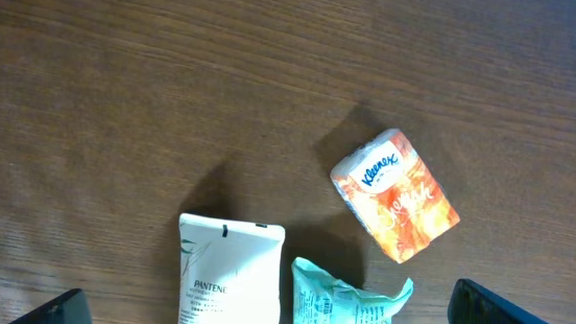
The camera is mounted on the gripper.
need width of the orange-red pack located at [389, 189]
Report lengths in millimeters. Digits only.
54
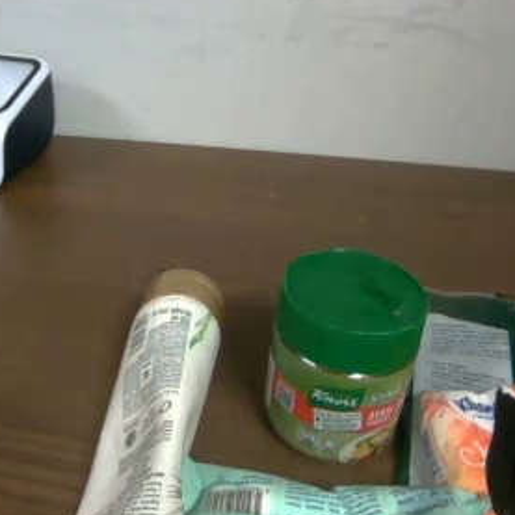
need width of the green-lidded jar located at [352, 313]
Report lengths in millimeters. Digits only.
62
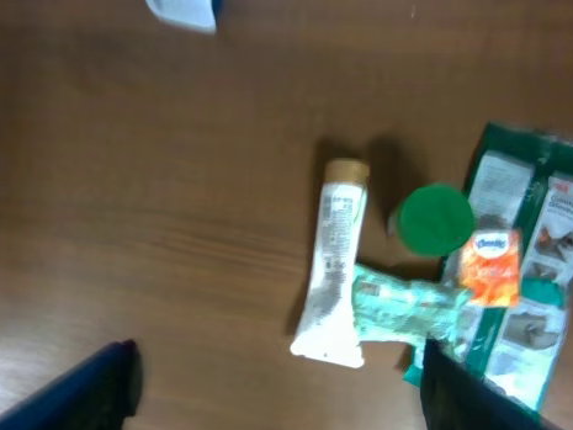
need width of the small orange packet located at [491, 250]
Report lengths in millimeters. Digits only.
58
